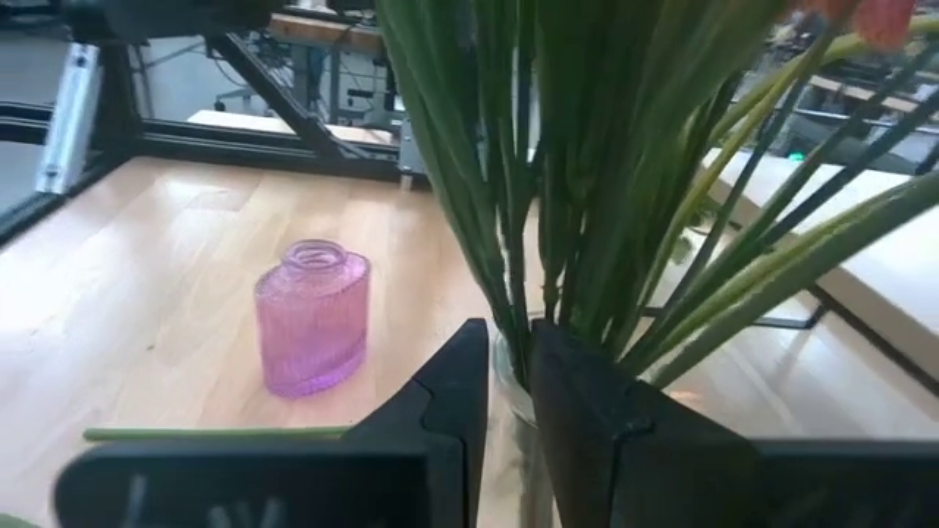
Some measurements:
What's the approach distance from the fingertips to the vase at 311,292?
Still 13 cm.
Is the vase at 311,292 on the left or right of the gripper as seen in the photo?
Looks like left.
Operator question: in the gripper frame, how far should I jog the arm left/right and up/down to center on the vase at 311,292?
Move 9 cm to the left and 5 cm down.
